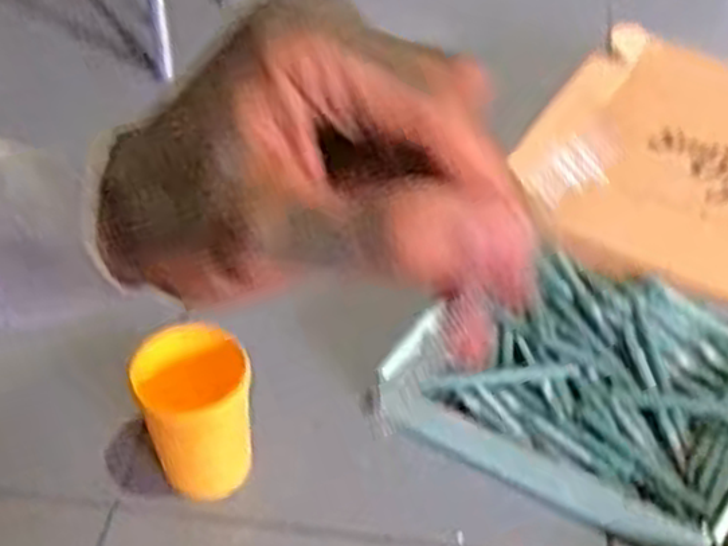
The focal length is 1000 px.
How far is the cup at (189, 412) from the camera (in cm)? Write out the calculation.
Endpoints: (189, 322), (190, 500)
True size ≈ 14.3 cm
Apparent size = √((190 − 189)² + (500 − 322)²) = 178 px
Depth = focal length × true size / apparent size = 1000 × 14.3 / 178 = 80.3 cm
